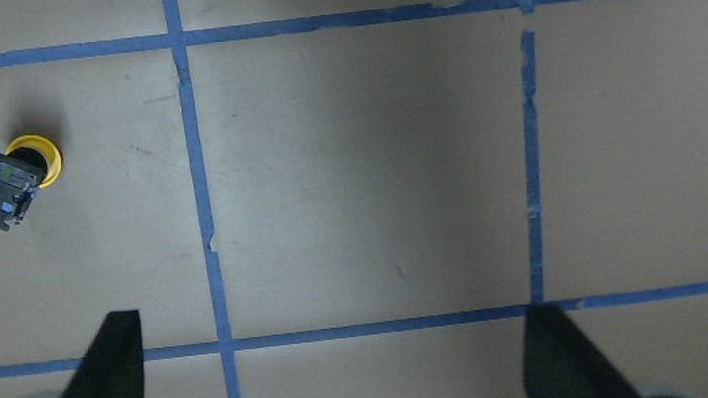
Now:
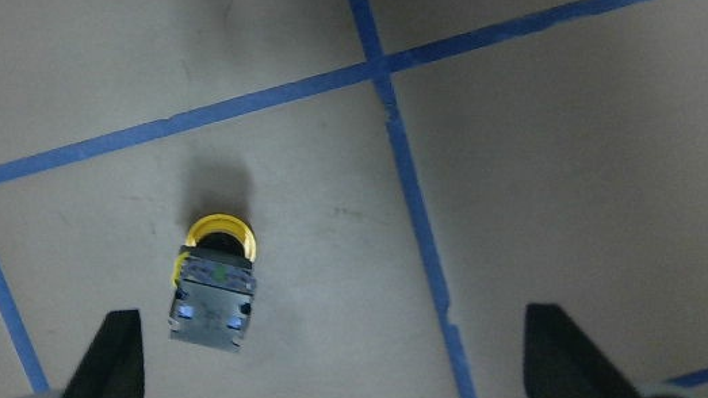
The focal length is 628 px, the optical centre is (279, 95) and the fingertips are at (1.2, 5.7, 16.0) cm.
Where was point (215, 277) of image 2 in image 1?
[1, 174]
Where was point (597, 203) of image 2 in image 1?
[336, 173]
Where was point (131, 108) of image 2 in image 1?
out of view
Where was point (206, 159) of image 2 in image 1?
[30, 90]
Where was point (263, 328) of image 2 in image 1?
[58, 230]
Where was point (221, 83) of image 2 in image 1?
[49, 32]
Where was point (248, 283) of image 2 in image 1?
[28, 183]
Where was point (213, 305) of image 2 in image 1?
out of view
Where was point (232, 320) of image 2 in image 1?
[5, 206]
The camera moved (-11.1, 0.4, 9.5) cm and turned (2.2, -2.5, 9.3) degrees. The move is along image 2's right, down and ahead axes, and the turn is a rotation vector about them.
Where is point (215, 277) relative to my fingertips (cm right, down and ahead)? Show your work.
In image 1: (1, 174)
Lens distortion: small
With the camera's turn undone = (1, 174) rotated by (-2.2, 2.5, -9.3) degrees = (49, 238)
Shift in x = 49 - 215 = -166 px
Pixels from centre = 49 - 279 = -230 px
Depth = (focal length × move right - pixels from centre × move ahead) / shift = (628 × (-11.1) - (-230) × 9.5) / (-166) = (-6970.8 - (-2185)) / (-166) = -4785.8 / (-166) = 28.8 cm
Right of the camera = (x - centre x) × depth / focal length = (215 - 279) × 28.8 / 628 = -2.9 cm
Down from the camera = (y - centre y) × depth / focal length = (277 - 95) × 28.8 / 628 = 8.3 cm
From the fingertips = (right, down, depth) - fingertips = (-2.9, 8.3, 28.8) - (1.2, 5.7, 16.0) = (-4.1, 2.6, 12.8) cm
Between the fingers? no
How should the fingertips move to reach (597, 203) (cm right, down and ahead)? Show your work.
In image 1: (336, 173)
Lens distortion: small
With the camera's turn undone = (336, 173) rotated by (-2.2, 2.5, -9.3) degrees = (378, 185)
Shift in x = 378 - 597 = -219 px
Pixels from centre = 378 - 279 = 99 px
Depth = (focal length × move right - pixels from centre × move ahead) / shift = (628 × (-11.1) - 99 × 9.5) / (-219) = (-6970.8 - 940.5) / (-219) = -7911.3 / (-219) = 36.1 cm
Right of the camera = (x - centre x) × depth / focal length = (597 - 279) × 36.1 / 628 = 18.3 cm
Down from the camera = (y - centre y) × depth / focal length = (203 - 95) × 36.1 / 628 = 6.2 cm
From the fingertips = (right, down, depth) - fingertips = (18.3, 6.2, 36.1) - (1.2, 5.7, 16.0) = (17.1, 0.5, 20.1) cm
Between the fingers? no
